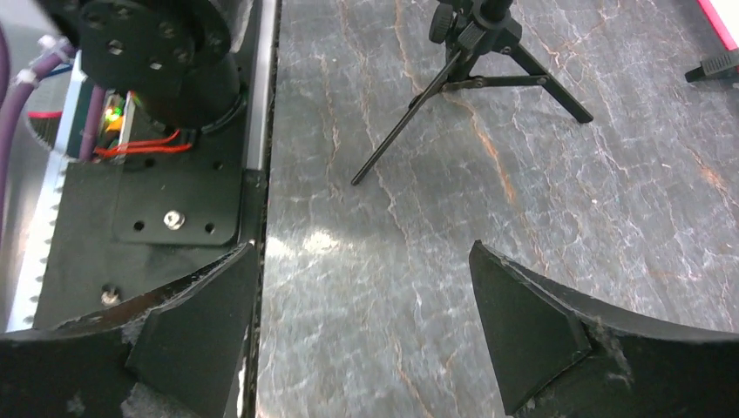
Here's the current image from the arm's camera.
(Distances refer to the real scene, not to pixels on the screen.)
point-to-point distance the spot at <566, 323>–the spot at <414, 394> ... 17.0 cm.
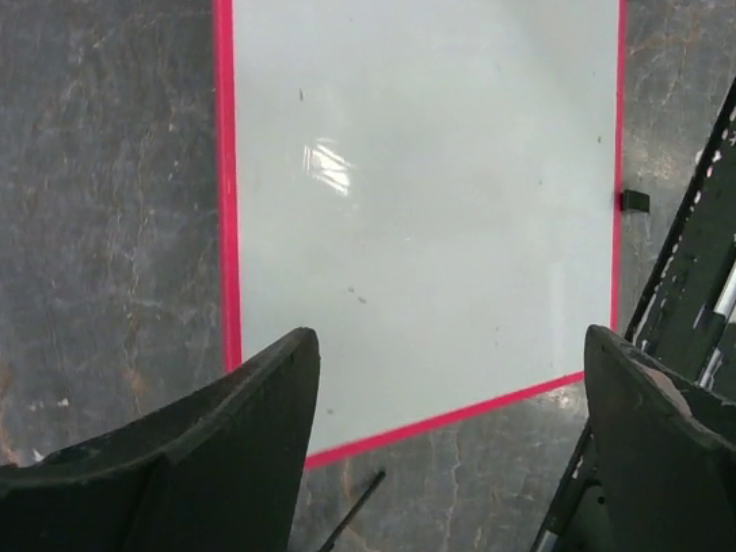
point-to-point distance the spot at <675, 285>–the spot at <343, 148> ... 29.2 cm.
